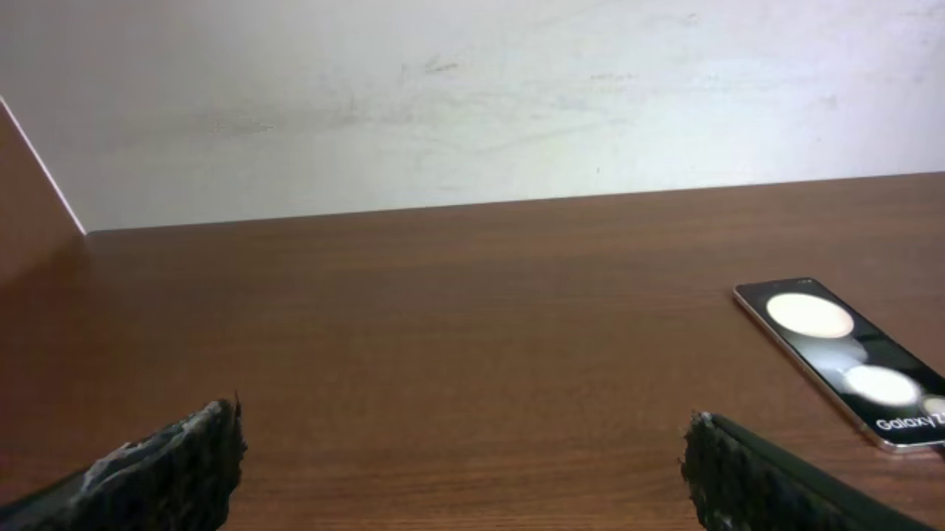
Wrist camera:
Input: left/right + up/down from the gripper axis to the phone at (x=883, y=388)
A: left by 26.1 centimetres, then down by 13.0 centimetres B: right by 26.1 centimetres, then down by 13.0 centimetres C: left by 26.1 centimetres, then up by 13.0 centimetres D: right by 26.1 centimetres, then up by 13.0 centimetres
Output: B: right by 26.1 centimetres, then down by 13.0 centimetres
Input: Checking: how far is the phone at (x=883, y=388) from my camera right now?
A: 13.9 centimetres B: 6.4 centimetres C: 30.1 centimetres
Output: C: 30.1 centimetres
